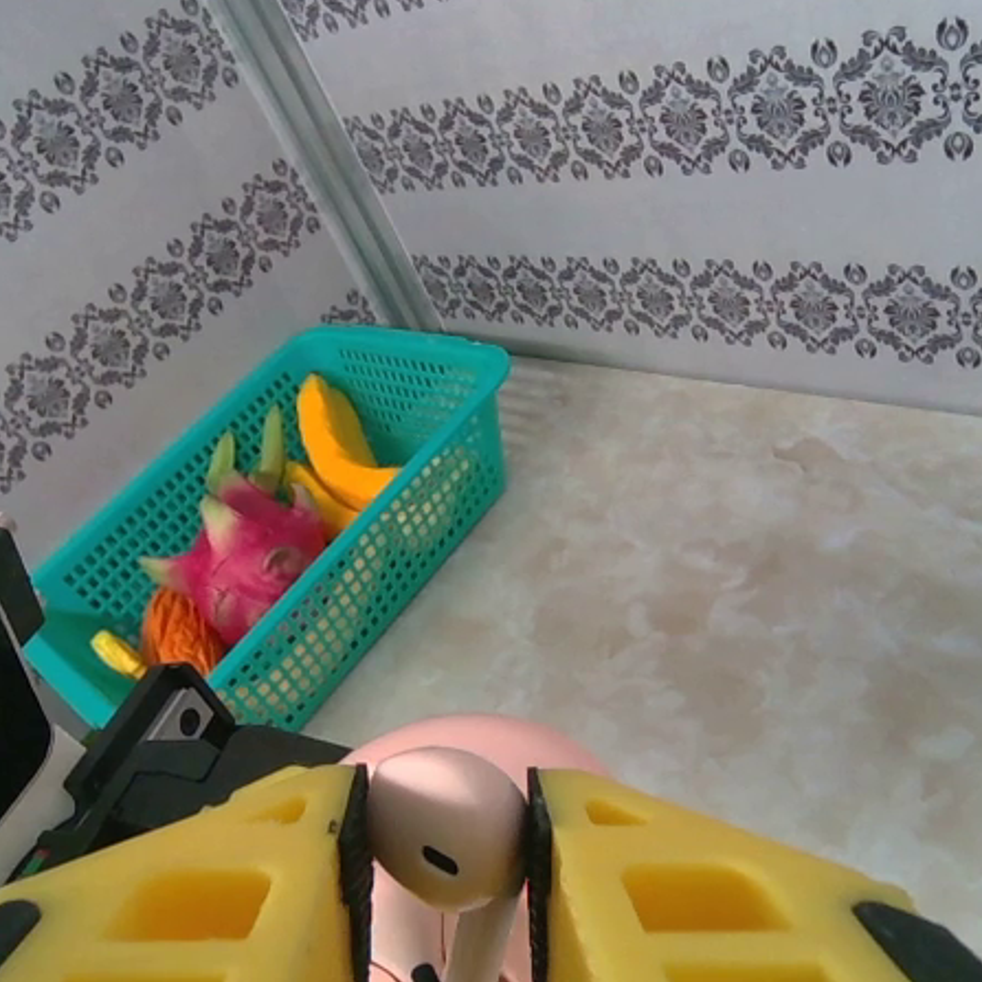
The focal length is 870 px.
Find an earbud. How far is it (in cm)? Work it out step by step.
Pixel: (449, 811)
Endpoints: (392, 875), (523, 875)
Span in pixels = 523 − 392 = 131 px
Physical span ≈ 1.3 cm
Distance = focal length × physical span ÷ span in pixels = 870 × 1.3 ÷ 131 = 8.6 cm
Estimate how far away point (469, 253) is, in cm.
73.9
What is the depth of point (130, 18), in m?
0.620
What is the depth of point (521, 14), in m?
0.536
